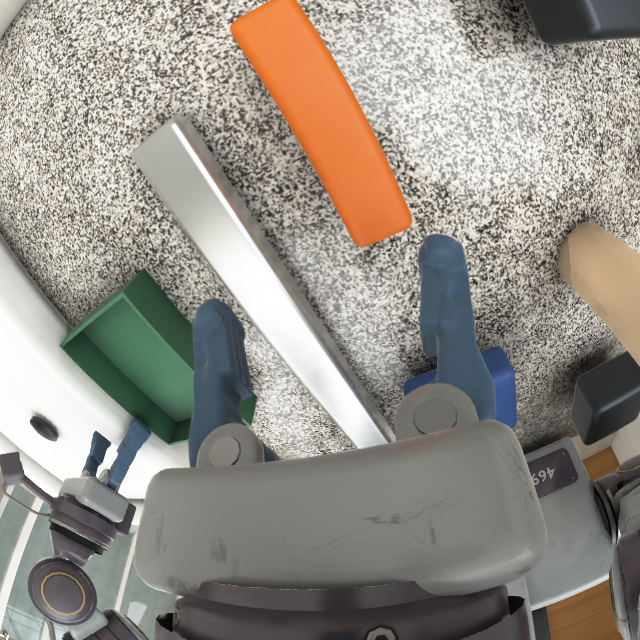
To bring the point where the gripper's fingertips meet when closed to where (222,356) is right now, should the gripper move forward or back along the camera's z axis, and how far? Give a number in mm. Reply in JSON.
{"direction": "back", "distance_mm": 23}

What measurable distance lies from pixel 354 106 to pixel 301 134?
0.024 meters

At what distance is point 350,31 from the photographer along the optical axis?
12.8 centimetres

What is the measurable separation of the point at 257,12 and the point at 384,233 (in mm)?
112

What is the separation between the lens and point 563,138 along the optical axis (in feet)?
0.489

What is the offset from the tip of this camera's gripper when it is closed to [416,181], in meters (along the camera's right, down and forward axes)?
(0.058, -0.073, 0.058)

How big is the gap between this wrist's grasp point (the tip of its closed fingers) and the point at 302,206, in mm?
94

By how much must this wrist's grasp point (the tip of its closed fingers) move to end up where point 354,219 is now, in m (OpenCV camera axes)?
(0.014, -0.032, 0.014)

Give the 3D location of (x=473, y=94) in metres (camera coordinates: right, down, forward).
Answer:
(0.092, -0.134, 0.144)

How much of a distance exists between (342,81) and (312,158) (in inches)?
1.39

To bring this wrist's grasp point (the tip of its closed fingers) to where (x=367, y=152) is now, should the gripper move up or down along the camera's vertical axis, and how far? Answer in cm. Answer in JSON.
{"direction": "up", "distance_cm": 5.6}

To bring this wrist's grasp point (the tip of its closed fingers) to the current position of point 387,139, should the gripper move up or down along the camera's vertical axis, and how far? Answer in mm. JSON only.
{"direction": "up", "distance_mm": 94}

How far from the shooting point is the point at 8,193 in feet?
0.572

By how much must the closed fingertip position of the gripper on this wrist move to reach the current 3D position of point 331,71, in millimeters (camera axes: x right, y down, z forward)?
(3, -84, -24)

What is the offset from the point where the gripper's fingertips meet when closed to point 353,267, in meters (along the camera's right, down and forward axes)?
(0.021, -0.024, 0.096)

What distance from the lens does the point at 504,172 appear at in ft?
0.559

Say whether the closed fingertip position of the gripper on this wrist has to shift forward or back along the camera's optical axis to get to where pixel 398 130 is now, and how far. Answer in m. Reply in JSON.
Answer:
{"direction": "forward", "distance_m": 0.040}

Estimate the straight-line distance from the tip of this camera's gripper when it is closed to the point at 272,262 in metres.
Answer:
0.085

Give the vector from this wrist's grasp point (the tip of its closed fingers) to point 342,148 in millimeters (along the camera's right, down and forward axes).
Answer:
(8, -57, -5)

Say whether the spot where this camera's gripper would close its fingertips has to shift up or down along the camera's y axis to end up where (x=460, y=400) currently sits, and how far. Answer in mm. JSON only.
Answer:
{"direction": "down", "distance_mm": 30}
